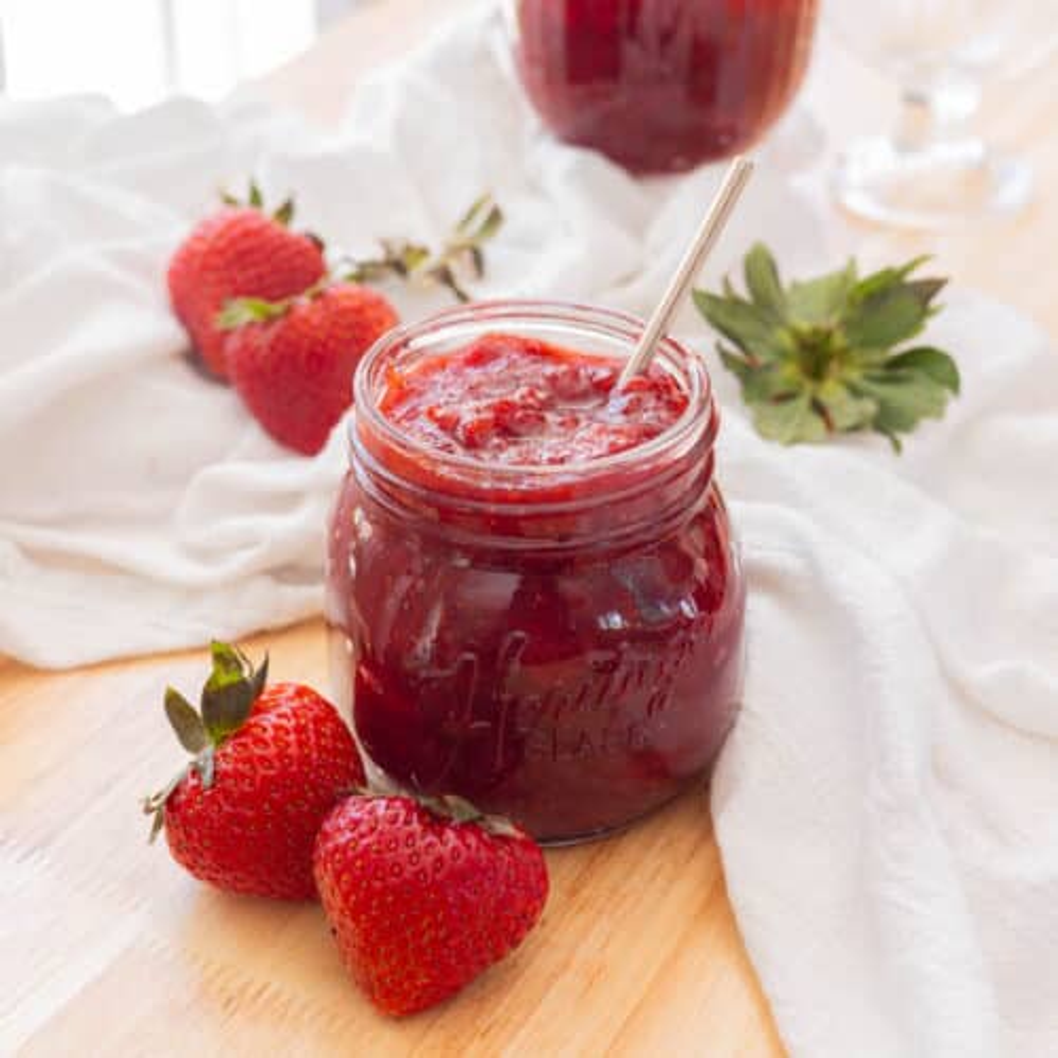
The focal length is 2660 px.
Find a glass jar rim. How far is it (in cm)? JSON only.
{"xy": [553, 316], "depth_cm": 55.8}
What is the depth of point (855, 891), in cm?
52.7
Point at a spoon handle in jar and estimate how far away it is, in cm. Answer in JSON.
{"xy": [688, 265], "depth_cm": 52.2}
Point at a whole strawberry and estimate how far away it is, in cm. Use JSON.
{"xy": [252, 779], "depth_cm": 50.3}
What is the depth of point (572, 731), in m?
0.52
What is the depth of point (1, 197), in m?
0.67
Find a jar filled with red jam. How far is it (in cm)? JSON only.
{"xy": [534, 570], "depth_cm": 50.7}
